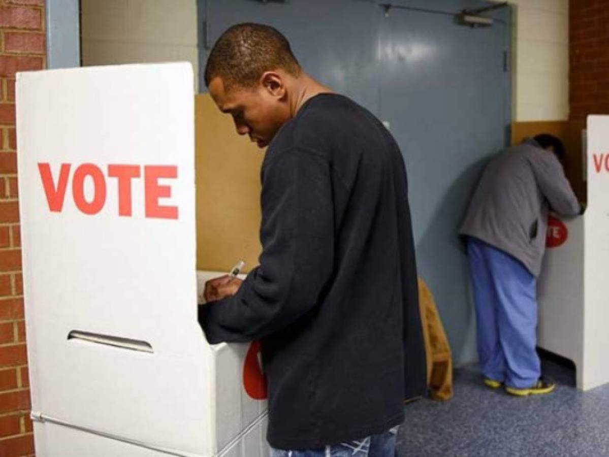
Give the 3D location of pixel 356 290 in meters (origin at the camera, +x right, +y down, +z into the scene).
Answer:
(0.10, 0.12, 1.25)

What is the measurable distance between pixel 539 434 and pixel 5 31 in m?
2.52

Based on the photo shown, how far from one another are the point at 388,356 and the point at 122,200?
59cm

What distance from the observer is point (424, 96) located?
342cm

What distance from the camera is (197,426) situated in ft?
4.05

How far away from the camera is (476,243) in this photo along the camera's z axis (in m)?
3.38

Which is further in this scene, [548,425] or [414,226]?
[414,226]

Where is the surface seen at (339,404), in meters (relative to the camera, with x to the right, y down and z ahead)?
(0.07, 0.33, 1.24)

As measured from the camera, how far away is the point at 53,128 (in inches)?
52.0

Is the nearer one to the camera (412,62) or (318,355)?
(318,355)

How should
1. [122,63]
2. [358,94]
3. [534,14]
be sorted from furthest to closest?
[534,14], [358,94], [122,63]

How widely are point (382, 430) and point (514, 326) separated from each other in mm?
2180

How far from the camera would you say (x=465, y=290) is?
3.69 meters

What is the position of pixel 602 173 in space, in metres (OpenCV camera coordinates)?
(1.46, -0.27, 3.24)

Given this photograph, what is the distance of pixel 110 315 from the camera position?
1.29 metres

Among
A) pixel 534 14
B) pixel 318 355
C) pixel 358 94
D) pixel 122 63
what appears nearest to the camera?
pixel 318 355

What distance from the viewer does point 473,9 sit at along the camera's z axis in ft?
11.5

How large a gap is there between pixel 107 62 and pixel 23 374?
1184mm

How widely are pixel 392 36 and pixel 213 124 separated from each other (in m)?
1.70

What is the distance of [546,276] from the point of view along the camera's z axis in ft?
11.5

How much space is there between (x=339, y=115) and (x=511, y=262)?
2.28 metres

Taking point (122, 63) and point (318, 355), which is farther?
point (122, 63)

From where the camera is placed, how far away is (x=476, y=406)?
10.3 feet
